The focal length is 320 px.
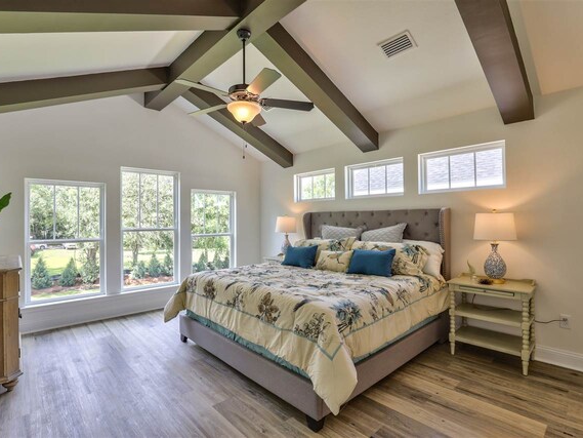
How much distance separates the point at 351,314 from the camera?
7.64ft

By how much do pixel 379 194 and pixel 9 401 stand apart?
14.7 feet

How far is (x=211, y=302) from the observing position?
3120mm

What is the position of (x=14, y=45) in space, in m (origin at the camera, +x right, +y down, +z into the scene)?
(-2.20, -1.38, 2.43)

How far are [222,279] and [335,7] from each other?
8.88 ft

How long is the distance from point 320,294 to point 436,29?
2.51 metres

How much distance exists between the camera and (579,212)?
303 centimetres

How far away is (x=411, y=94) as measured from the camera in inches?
147

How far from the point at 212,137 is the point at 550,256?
5027mm

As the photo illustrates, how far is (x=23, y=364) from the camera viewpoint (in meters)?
3.00

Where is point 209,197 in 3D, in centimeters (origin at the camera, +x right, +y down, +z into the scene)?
(-152, -40, 575)

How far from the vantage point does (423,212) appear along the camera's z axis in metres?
4.01

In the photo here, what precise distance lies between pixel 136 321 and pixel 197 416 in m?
2.54

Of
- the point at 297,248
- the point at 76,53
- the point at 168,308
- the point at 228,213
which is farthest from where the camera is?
the point at 228,213

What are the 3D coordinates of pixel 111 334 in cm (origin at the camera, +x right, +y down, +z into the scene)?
(-222, 142, 380)

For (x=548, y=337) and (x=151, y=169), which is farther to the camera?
(x=151, y=169)

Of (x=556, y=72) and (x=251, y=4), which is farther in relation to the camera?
(x=556, y=72)

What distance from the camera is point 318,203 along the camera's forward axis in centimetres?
540

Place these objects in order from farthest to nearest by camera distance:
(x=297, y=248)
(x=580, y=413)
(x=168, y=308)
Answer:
(x=297, y=248), (x=168, y=308), (x=580, y=413)

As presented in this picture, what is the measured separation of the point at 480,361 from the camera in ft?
10.4

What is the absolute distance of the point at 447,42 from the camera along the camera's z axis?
2.91m

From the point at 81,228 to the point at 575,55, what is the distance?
5.82 m
